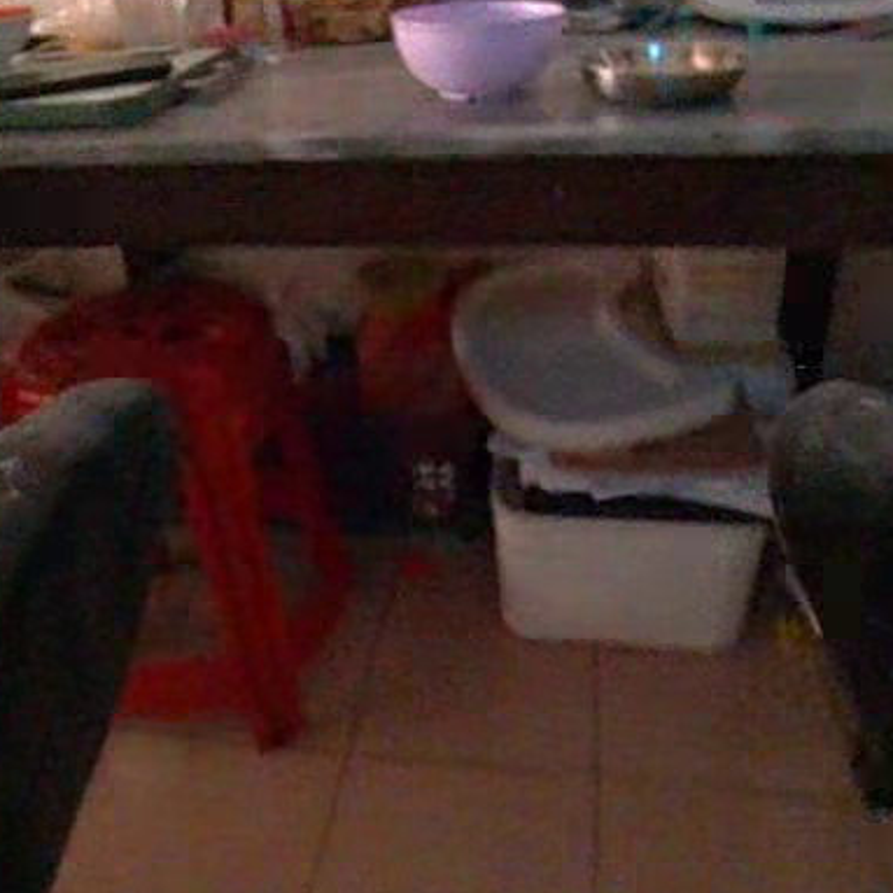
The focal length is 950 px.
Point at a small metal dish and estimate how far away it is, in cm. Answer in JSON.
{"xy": [663, 66], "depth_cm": 72.0}
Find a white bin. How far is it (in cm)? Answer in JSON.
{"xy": [626, 530], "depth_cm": 106.2}
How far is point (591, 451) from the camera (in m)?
1.072
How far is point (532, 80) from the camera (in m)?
0.805
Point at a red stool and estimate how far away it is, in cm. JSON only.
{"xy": [215, 423], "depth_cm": 91.6}
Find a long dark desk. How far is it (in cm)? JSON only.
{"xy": [600, 110], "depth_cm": 70.5}
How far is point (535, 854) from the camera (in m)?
0.932
